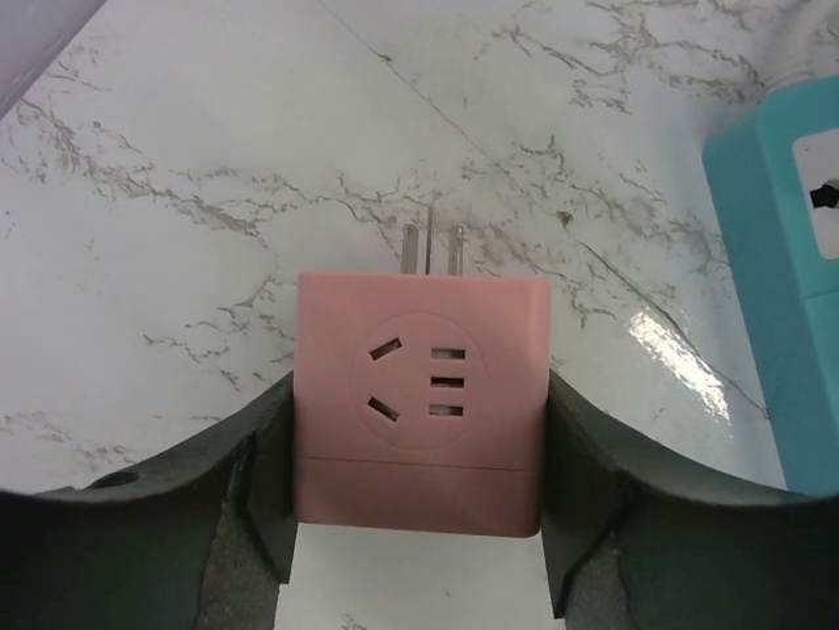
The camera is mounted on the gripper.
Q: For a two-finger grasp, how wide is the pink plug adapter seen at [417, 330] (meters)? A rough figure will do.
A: 0.06 meters.
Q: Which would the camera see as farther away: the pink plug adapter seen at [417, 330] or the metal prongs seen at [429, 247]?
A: The metal prongs.
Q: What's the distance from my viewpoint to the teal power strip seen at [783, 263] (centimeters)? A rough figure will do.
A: 14 centimeters.
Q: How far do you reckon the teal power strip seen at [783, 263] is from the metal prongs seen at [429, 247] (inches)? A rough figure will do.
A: 4 inches.
